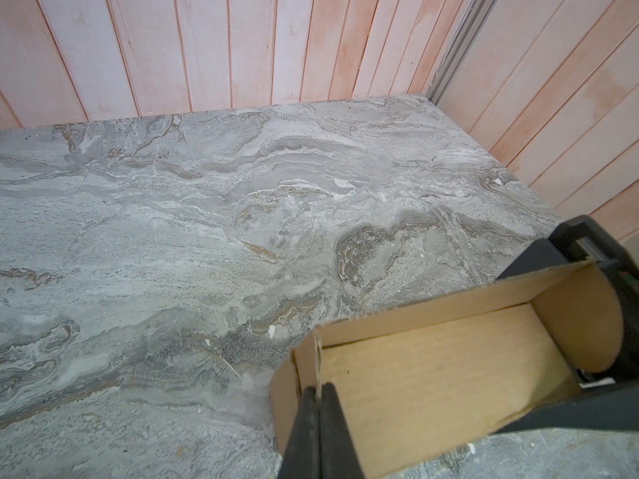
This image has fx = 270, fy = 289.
pixel (25,260) depth (from camera) (inches) ... 10.2
distance to pixel (497,197) minus distance to pixel (195,341) (inches) ... 10.3
camera depth of pixel (587,380) (inches) ... 5.5
